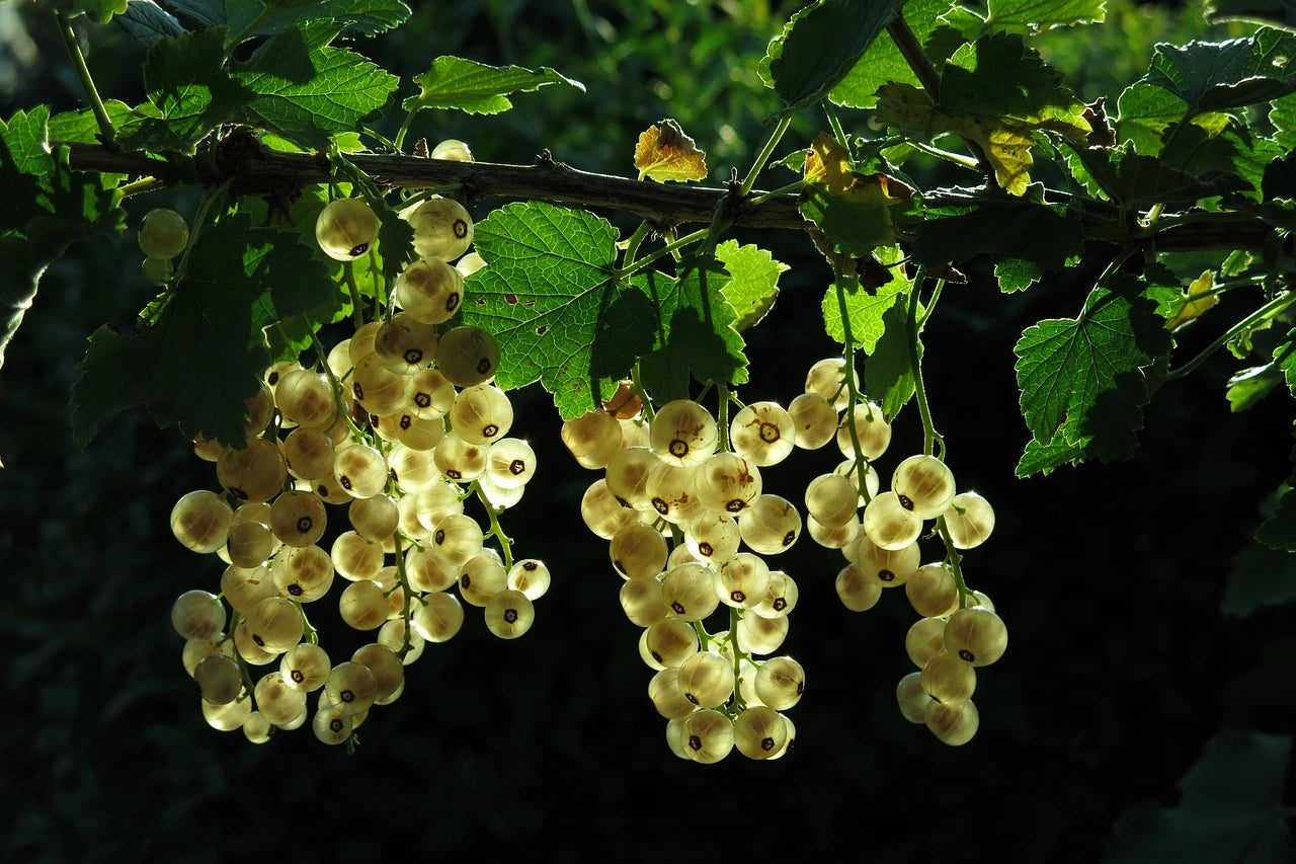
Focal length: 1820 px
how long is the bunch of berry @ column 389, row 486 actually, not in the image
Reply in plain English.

From one end to the other, the bunch of berry @ column 389, row 486 is roughly 3.6 inches.

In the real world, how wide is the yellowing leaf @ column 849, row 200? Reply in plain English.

To fit around the yellowing leaf @ column 849, row 200, the fingers should spread 0.5 inches.

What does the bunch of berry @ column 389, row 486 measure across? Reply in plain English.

From the image, the width of the bunch of berry @ column 389, row 486 is estimated at 2.4 inches.

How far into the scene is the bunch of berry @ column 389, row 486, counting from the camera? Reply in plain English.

Along the camera's viewing axis, the bunch of berry @ column 389, row 486 is 11.7 inches out.

